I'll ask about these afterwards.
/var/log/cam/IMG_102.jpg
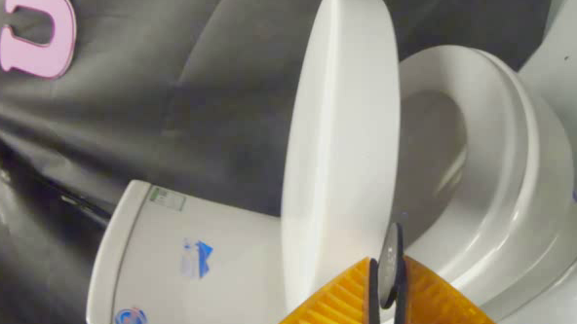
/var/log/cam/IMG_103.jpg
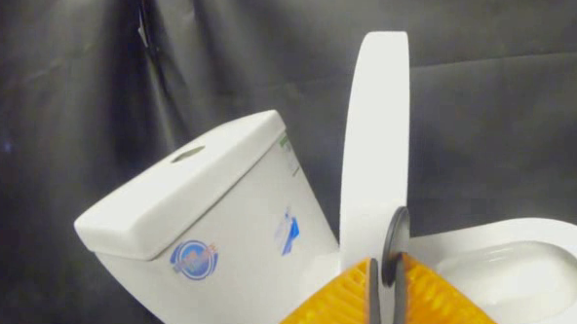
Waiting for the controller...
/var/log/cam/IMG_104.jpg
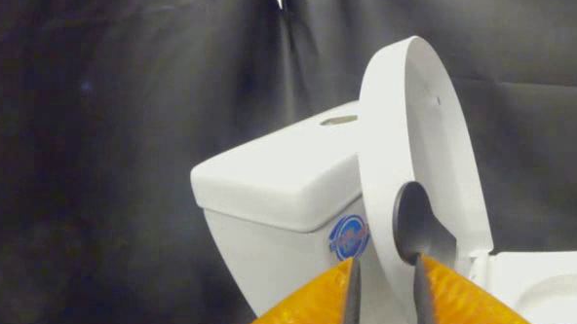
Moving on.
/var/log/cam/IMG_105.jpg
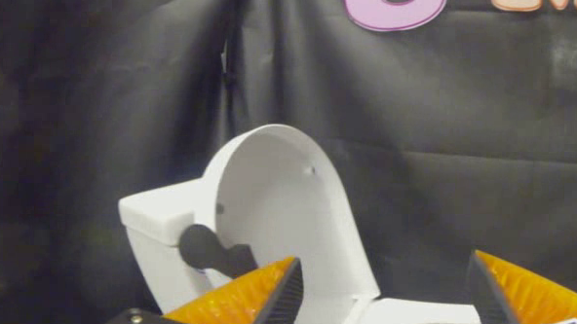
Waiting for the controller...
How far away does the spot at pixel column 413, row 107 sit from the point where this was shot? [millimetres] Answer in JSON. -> {"answer_mm": 699}
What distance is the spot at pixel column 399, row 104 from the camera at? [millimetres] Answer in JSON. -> {"answer_mm": 718}
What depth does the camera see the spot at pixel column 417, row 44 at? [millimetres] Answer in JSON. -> {"answer_mm": 665}
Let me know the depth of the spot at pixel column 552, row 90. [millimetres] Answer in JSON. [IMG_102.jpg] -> {"answer_mm": 530}
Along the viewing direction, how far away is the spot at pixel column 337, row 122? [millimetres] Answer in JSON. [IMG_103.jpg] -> {"answer_mm": 752}
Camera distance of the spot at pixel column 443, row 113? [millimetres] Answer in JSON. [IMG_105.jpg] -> {"answer_mm": 661}
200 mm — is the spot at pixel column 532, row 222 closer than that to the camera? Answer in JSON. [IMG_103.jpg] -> {"answer": false}
